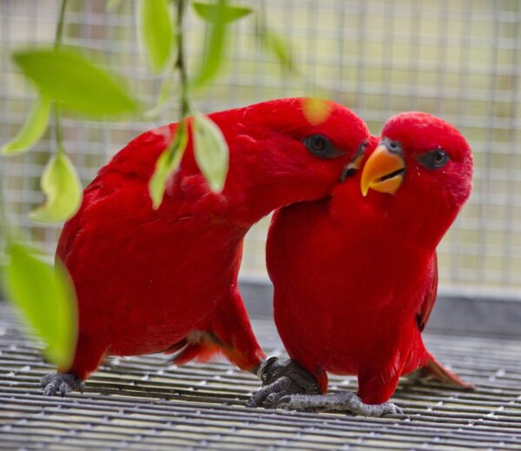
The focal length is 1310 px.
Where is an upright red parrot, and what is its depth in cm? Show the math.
Position in the image: (190, 236)
Edges: (42, 380), (333, 103)
Size in pixels = √((333 − 42)² + (380 − 103)²) = 402 px
Actual size ≈ 18.5 cm
Distance from the camera = focal length × actual size / size in pixels = 1310 × 18.5 / 402 = 60.3 cm
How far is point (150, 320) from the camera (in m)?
0.614
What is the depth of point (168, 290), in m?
0.605
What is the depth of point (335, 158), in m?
0.601
